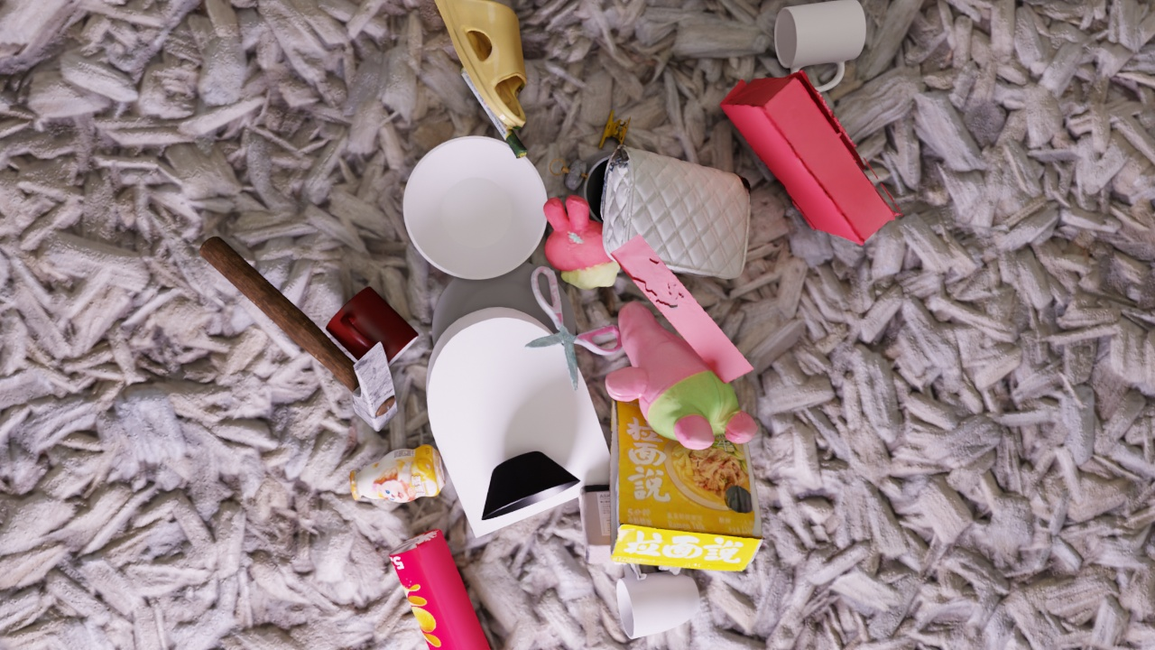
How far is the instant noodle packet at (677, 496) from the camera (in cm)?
98.7
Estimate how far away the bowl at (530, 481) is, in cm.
97.3
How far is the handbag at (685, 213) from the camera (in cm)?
99.5
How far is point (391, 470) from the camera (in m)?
0.96
